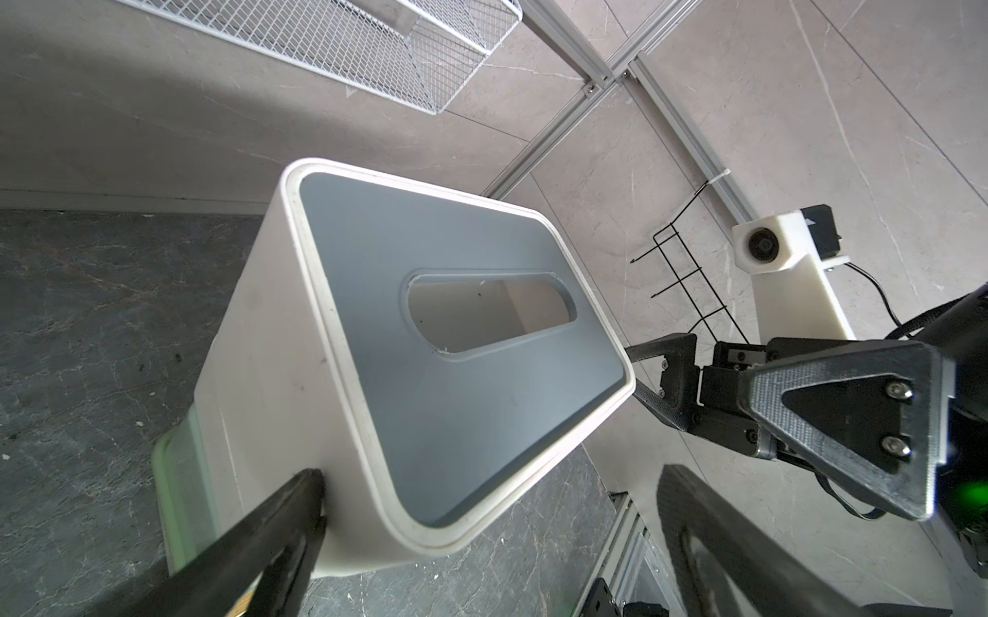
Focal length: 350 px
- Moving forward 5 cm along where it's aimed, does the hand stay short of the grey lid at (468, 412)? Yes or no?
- No.
